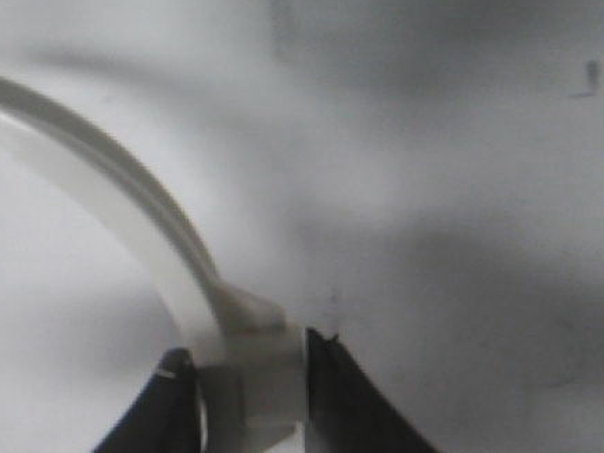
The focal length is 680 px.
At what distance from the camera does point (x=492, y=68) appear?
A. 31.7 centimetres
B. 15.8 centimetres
B. 15.8 centimetres
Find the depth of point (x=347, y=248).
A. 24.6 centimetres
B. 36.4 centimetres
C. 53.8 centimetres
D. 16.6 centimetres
D. 16.6 centimetres
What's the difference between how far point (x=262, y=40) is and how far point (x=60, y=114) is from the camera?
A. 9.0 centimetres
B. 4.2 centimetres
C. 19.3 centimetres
B. 4.2 centimetres
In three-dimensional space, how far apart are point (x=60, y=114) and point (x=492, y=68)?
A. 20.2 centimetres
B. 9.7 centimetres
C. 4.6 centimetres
B. 9.7 centimetres
